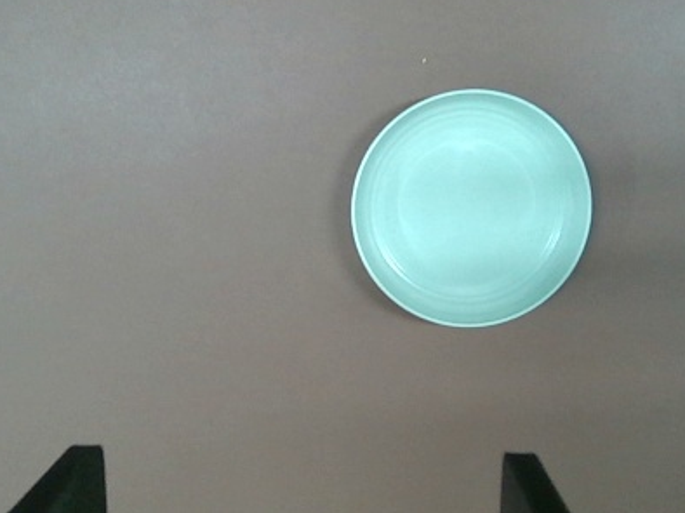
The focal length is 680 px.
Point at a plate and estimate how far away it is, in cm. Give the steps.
Position in the image: (470, 192)
Opposite edges: (352, 207), (590, 207)
Apparent size = 590 - 352 = 238 px
Physical size ≈ 18.1 cm
Depth = focal length × physical size / apparent size = 680 × 18.1 / 238 = 51.7 cm
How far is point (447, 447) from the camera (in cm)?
56.0
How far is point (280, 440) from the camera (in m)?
0.567
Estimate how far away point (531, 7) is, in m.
0.507
